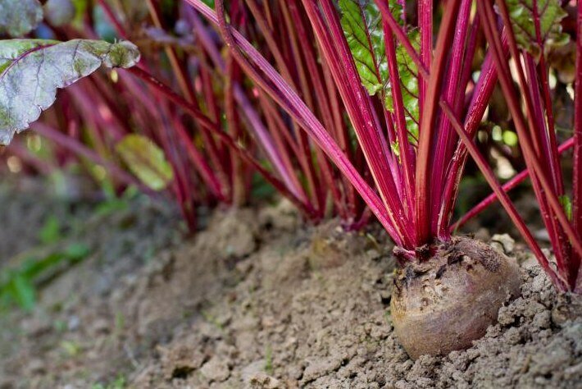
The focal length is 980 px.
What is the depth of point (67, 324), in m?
0.838
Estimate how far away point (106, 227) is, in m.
0.974
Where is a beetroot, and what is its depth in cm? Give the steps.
Pixel: (451, 296)
Endpoints: (398, 337), (506, 257)
Apparent span = √((506 − 398)² + (337 − 257)²) = 134 px
Physical span ≈ 7.8 cm
Distance from the camera = focal length × physical span / apparent span = 980 × 7.8 / 134 = 57.0 cm
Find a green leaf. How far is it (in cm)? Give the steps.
Pixel: (409, 84)
Endpoints: (408, 33), (412, 142)
Apparent span = √((412 − 408)² + (142 − 33)²) = 109 px
Physical span ≈ 6.5 cm
Distance from the camera = focal length × physical span / apparent span = 980 × 6.5 / 109 = 58.4 cm
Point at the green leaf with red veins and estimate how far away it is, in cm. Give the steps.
Pixel: (146, 161)
Endpoints: (124, 138), (168, 184)
Apparent span = √((168 − 124)² + (184 − 138)²) = 64 px
Physical span ≈ 5.6 cm
Distance from the camera = focal length × physical span / apparent span = 980 × 5.6 / 64 = 85.8 cm
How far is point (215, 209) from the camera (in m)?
0.856
